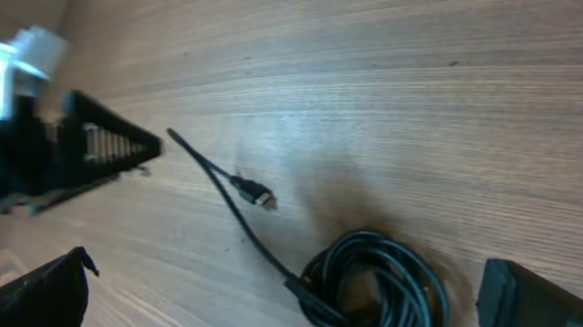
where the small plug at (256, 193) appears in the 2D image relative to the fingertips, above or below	Above.
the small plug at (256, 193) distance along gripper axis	29 centimetres.
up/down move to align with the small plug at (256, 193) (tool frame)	Down 17 centimetres.
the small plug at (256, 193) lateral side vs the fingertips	Left.
